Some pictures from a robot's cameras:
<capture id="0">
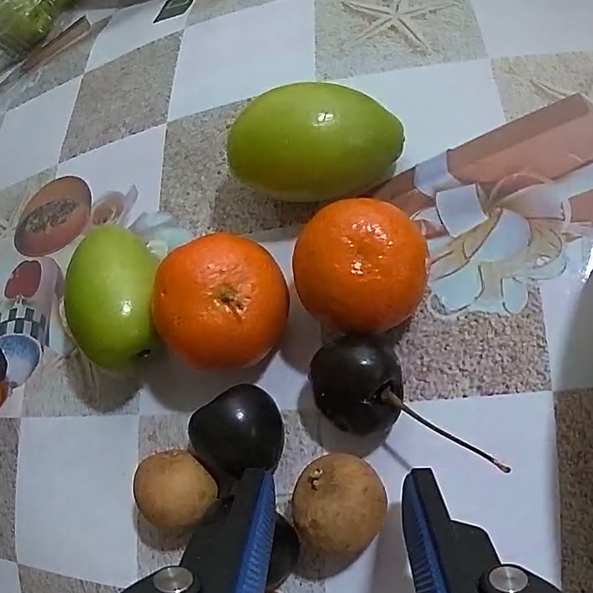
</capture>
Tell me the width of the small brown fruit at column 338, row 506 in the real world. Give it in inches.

0.9 inches

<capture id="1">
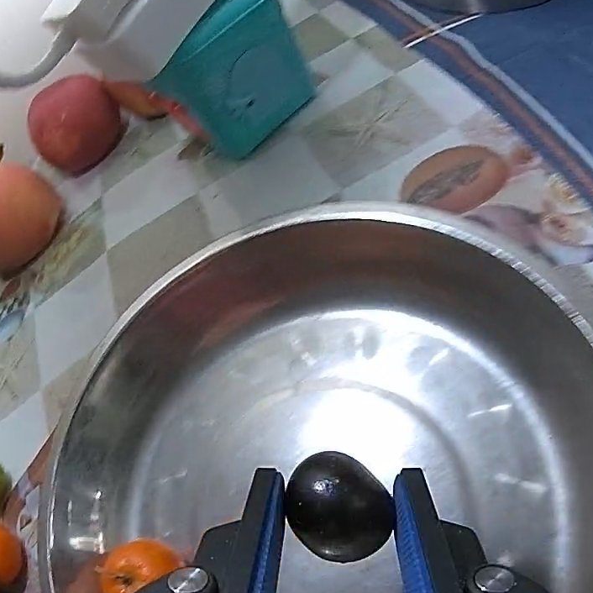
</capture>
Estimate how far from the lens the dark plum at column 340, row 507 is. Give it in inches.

4.4 inches

